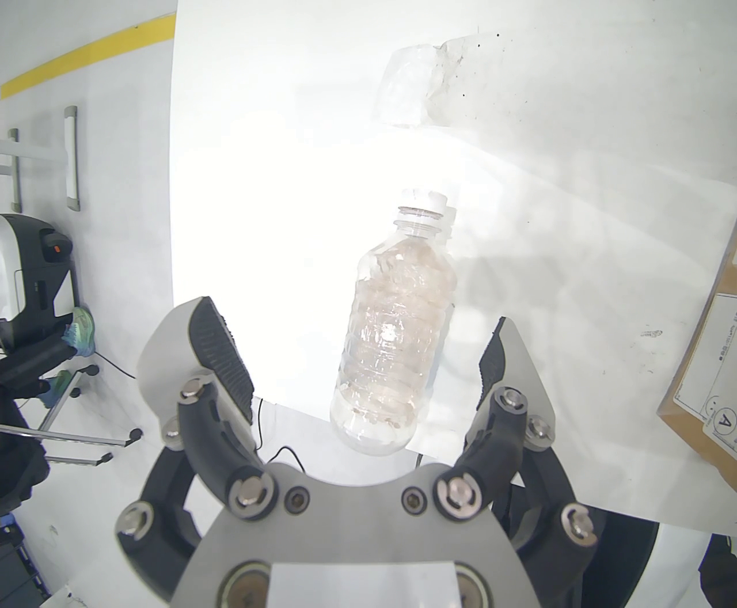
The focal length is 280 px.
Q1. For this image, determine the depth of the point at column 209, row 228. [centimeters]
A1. Around 27 cm.

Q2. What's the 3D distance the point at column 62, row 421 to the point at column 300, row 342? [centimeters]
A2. Estimated: 243 cm.

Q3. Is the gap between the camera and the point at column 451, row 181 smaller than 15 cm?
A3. no

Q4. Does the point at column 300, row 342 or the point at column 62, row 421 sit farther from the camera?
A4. The point at column 62, row 421 is farther.

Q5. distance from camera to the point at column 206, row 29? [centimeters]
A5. The point at column 206, row 29 sits about 23 cm away.

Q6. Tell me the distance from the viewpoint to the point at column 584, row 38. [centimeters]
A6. Roughly 15 cm.

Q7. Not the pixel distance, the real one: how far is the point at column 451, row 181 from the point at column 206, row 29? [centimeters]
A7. The distance is about 26 cm.

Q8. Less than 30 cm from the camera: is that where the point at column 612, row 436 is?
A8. yes

